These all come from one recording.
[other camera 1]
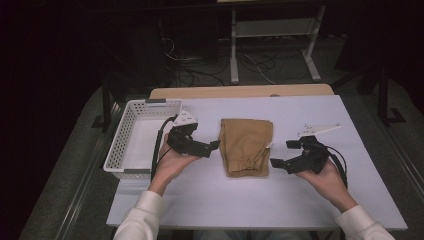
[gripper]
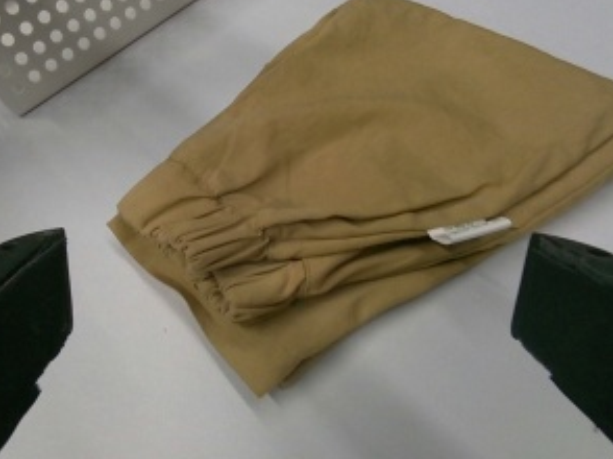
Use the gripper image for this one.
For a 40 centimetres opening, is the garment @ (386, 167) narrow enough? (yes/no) yes
